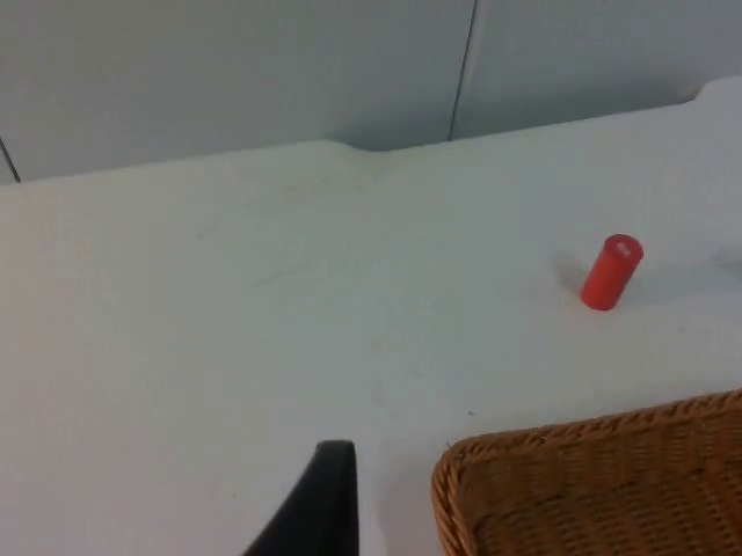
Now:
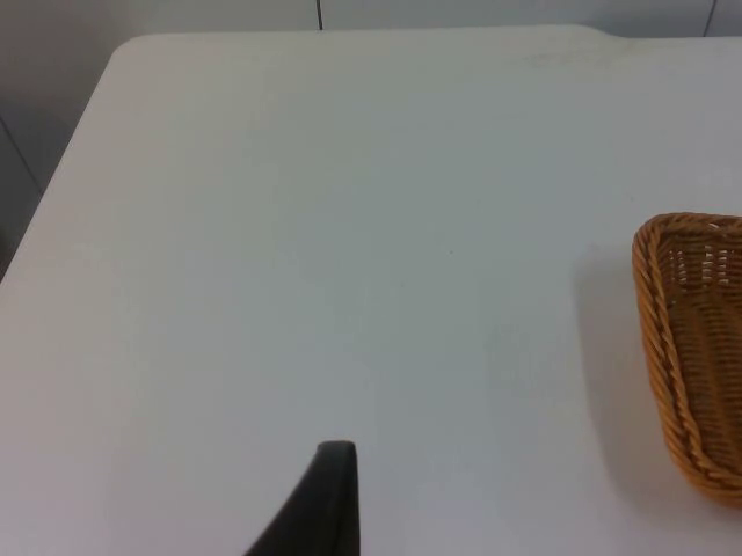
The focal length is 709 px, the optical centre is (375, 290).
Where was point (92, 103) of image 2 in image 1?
out of view
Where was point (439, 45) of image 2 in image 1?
[175, 189]
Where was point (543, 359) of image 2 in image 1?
out of view
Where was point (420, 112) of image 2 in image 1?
[166, 292]
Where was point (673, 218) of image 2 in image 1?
[466, 448]
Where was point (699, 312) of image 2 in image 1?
[509, 528]
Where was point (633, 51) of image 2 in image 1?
[386, 171]
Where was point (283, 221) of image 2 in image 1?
[12, 502]
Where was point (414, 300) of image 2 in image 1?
out of view
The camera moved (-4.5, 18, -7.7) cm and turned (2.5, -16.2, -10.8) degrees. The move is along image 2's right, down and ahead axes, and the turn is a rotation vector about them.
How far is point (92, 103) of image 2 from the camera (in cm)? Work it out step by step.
Same point in image 1: out of view, so can't triangulate
Estimated depth ≈ 70.5 cm
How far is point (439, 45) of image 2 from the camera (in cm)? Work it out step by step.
Same point in image 1: (175, 189)
Lens distortion: small
Corrected for the turn = (175, 189) rotated by (-2.5, 16.2, 10.8) degrees = (398, 208)
Shift in y = 208 - 45 = 163 px
Pixels from centre = 208 - 290 = -82 px
Depth = (focal length * move down - pixels from centre * move ahead) / shift = (709 * 18 - (-82) * (-7.7)) / 163 = (12762 - 631.4) / 163 = 12130.6 / 163 = 74.4 cm
